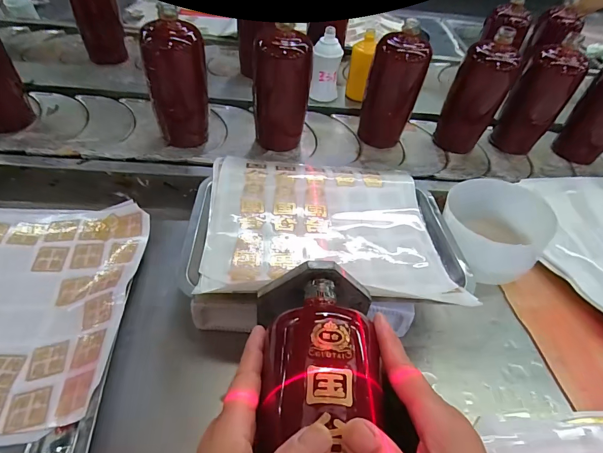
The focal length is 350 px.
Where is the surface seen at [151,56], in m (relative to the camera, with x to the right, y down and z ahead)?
(-0.196, -0.224, 0.467)

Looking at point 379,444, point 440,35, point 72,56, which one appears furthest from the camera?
point 440,35

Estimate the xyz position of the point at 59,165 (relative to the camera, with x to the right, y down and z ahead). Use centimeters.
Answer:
(-33.0, -8.3, 48.4)

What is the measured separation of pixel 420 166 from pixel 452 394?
0.36m

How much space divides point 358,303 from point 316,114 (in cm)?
43.8

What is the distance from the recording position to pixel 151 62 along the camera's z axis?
47.1cm

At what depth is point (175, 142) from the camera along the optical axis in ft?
1.81

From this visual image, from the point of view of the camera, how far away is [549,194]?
1.722 ft

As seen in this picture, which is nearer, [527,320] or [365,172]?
[527,320]

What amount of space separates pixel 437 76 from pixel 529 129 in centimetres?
32.1

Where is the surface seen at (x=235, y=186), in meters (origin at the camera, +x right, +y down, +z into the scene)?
(-0.083, -0.051, 0.448)

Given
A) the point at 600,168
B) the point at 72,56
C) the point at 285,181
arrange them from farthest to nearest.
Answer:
the point at 72,56
the point at 600,168
the point at 285,181

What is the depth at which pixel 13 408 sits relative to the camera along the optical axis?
302 mm

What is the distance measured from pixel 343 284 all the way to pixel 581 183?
467 millimetres

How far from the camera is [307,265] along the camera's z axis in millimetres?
280

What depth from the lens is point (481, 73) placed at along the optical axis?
529 millimetres

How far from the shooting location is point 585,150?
620mm

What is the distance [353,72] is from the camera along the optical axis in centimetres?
66.3

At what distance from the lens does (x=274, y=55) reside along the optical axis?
0.48 meters

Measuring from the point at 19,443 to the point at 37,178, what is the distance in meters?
0.34

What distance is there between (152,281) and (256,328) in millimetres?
193

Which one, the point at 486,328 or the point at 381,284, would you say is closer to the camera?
the point at 381,284
